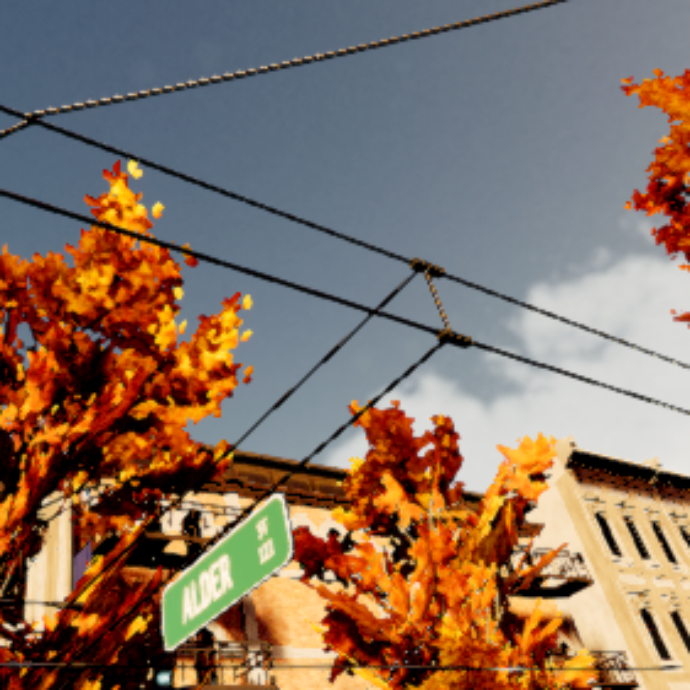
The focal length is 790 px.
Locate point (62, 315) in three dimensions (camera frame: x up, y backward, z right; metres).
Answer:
(0.43, -9.75, -3.59)

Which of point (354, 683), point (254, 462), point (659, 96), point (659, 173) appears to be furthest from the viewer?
point (254, 462)

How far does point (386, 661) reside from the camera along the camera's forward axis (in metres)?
14.5

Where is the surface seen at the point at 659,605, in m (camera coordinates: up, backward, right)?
(-7.55, -25.85, 9.37)

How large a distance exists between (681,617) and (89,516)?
70.5 ft

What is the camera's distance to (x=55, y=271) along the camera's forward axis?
9.50 metres

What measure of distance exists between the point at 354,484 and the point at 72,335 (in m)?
8.01

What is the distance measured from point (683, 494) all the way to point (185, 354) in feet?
86.8

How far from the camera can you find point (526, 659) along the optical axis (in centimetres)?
1329

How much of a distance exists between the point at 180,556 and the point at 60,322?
26.9ft

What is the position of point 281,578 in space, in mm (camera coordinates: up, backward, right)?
(-5067, -18623, -1520)

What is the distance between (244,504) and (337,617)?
17.2 feet

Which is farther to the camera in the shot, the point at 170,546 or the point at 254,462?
the point at 254,462

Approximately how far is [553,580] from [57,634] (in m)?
17.1

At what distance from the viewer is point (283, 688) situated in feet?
56.2

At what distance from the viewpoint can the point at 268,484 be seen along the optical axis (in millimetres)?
19676

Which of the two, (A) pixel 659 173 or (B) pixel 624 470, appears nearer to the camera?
(A) pixel 659 173

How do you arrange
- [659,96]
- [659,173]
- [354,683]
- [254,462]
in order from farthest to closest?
[254,462] → [354,683] → [659,173] → [659,96]

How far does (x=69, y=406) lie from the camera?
34.4 ft

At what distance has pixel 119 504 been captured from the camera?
37.1 feet

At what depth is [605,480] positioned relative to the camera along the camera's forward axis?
93.1 feet

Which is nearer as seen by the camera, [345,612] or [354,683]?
[345,612]

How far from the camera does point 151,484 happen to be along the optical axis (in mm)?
11451
